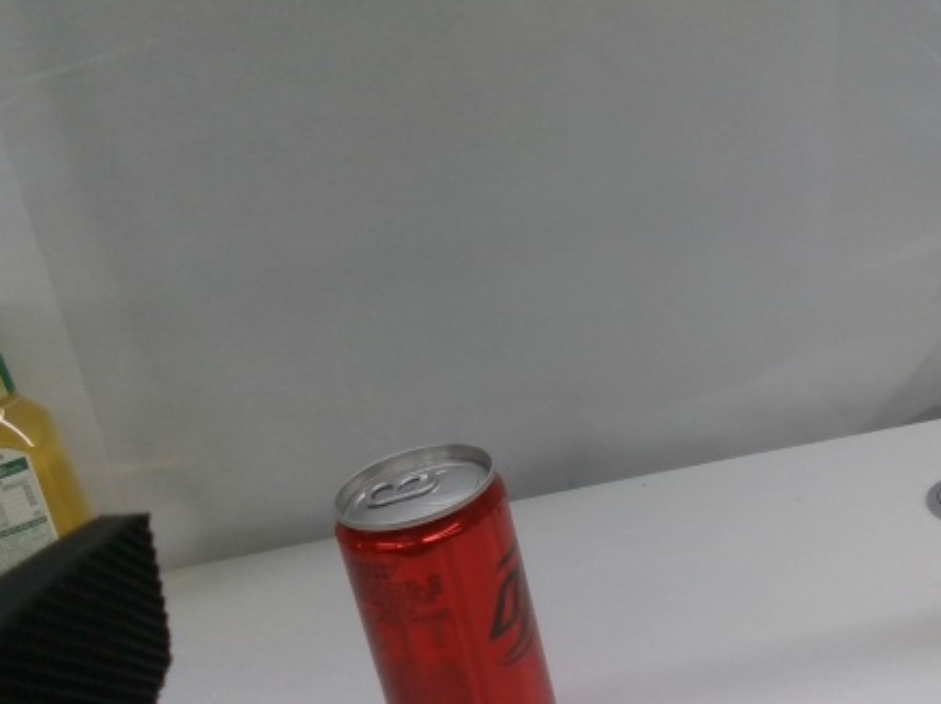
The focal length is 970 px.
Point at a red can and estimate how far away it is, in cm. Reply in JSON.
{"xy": [426, 524], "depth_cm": 29.4}
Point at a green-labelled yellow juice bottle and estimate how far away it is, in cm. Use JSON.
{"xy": [5, 479], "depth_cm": 53.8}
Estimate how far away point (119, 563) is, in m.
0.108
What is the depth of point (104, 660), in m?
0.105
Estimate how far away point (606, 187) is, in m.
0.583
